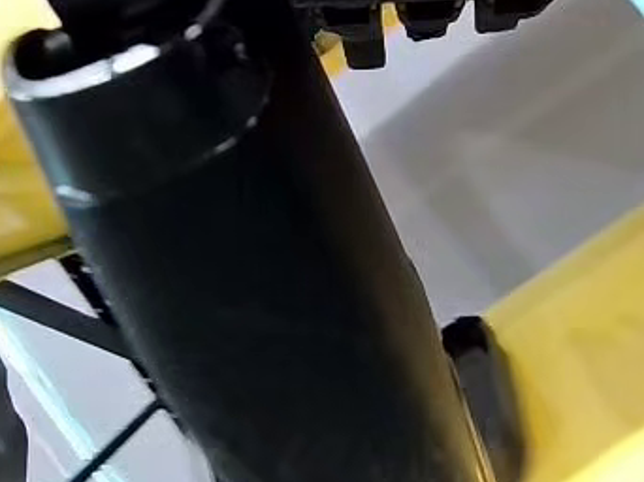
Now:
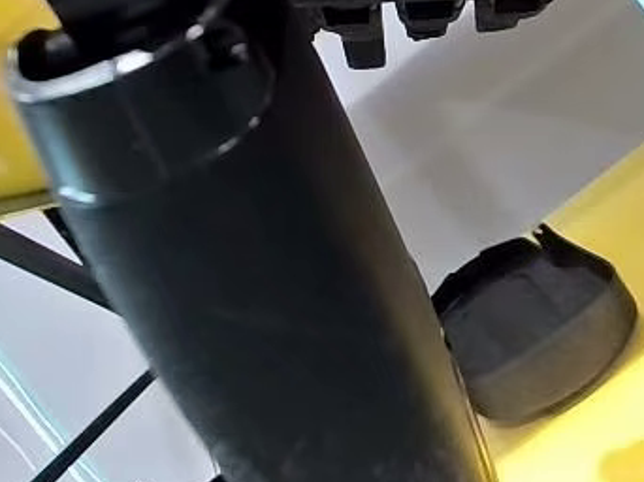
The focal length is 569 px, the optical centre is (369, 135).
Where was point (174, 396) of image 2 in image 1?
on the gripper
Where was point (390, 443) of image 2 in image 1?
on the gripper
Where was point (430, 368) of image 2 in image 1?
on the gripper
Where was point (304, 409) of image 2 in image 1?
on the gripper
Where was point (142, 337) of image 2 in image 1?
on the gripper
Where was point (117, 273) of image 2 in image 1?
on the gripper
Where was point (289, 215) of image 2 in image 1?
on the gripper
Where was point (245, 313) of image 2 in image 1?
on the gripper
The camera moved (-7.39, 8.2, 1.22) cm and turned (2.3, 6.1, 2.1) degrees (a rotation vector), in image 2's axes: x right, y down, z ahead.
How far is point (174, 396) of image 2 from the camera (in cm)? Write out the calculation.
Match in image 1: it moves with the camera, so can't triangulate
Estimated depth: about 6.8 cm
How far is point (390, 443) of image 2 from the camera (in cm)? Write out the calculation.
Match in image 1: it moves with the camera, so can't triangulate
Estimated depth: about 7.4 cm
